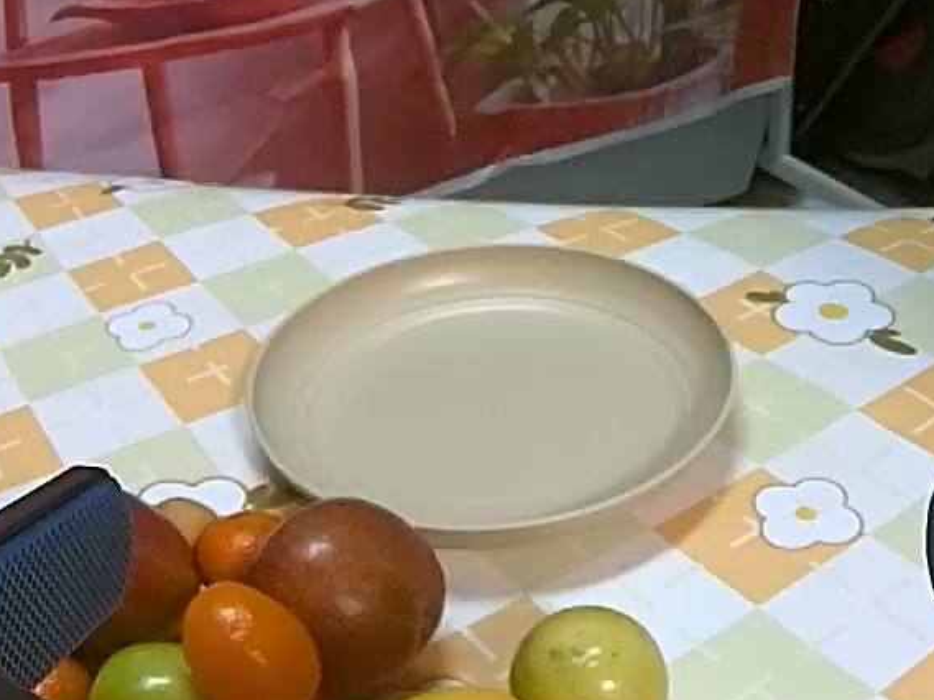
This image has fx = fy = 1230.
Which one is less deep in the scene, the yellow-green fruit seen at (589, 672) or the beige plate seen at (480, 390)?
The yellow-green fruit.
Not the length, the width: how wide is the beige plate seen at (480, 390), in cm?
19.7 centimeters.
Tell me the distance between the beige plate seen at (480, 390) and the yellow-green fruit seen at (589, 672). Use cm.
19.3 centimeters.
